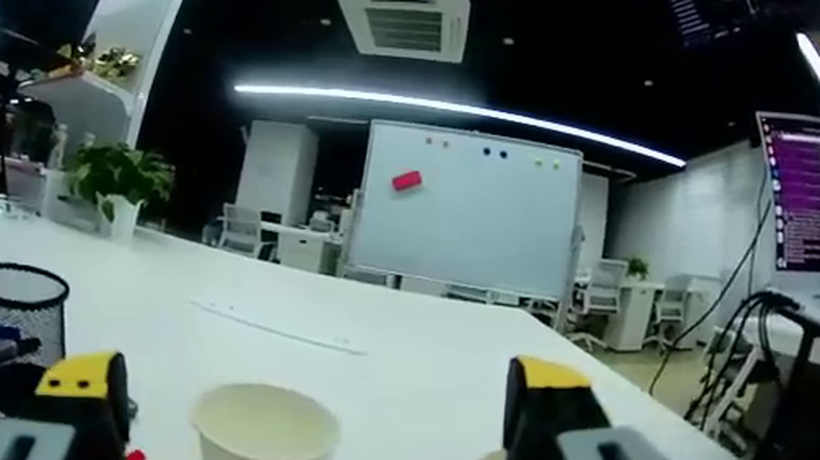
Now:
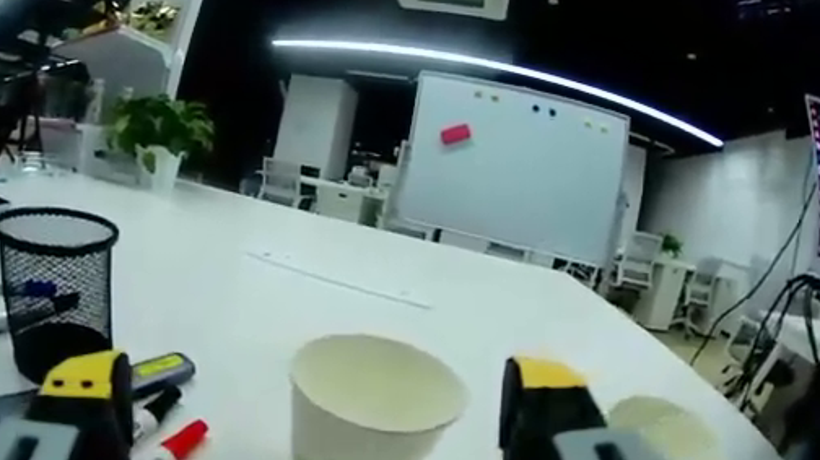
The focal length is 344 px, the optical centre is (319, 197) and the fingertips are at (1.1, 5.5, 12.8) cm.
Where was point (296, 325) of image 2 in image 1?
[234, 371]
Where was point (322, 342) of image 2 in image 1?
[227, 389]
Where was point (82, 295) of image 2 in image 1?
[40, 341]
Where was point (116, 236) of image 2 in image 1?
[67, 293]
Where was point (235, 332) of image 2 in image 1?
[177, 377]
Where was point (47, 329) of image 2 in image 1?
[13, 368]
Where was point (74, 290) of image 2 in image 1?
[34, 336]
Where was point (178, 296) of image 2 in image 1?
[128, 344]
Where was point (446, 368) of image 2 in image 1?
[324, 411]
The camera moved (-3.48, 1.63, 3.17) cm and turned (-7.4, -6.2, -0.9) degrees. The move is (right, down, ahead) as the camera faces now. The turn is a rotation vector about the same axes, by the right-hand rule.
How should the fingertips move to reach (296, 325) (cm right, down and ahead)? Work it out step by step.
Match in image 1: (234, 371)
Lens distortion: too large to triangulate
Estimated depth ≈ 32.9 cm
Right of the camera ≈ -2.3 cm
Down from the camera ≈ 13.0 cm
Offset = (right, down, depth) - fingertips = (-2.3, 13.0, 32.9) - (1.1, 5.5, 12.8) = (-3.4, 7.5, 20.1) cm
Is that point where the fingertips would close? no
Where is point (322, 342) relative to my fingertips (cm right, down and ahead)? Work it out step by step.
Match in image 1: (227, 389)
Lens distortion: too large to triangulate
Estimated depth ≈ 14.7 cm
Right of the camera ≈ 0.2 cm
Down from the camera ≈ 6.6 cm
Offset = (right, down, depth) - fingertips = (0.2, 6.6, 14.7) - (1.1, 5.5, 12.8) = (-0.9, 1.1, 1.9) cm
Is that point where the fingertips would close? no
